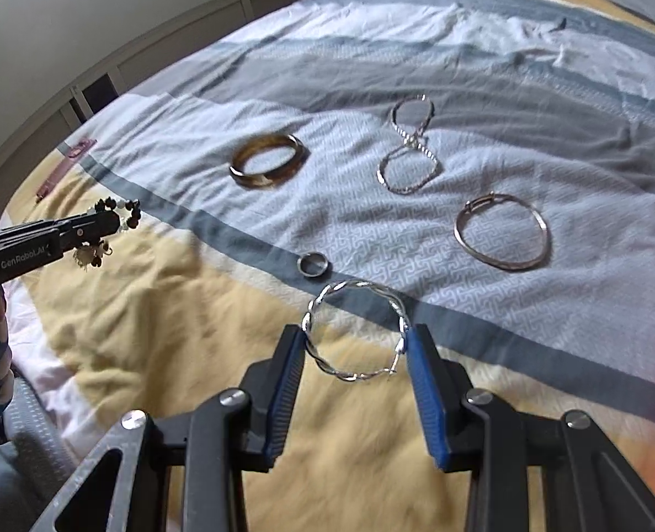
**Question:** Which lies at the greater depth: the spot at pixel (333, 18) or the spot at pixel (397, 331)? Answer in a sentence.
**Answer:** I think the spot at pixel (333, 18).

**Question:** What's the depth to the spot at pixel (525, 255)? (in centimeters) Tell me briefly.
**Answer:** Estimated at 19.7 cm.

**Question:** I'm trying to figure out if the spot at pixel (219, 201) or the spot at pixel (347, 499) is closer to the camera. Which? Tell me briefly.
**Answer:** Looks like the spot at pixel (347, 499).

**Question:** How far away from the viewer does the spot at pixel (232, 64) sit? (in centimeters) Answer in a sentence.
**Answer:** I'd say 54.1 cm.

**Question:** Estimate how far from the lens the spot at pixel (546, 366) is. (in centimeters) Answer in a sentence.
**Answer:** It's 15.2 cm away.

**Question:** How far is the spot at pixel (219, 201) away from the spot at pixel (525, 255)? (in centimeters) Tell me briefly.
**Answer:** 25.6 cm or so.

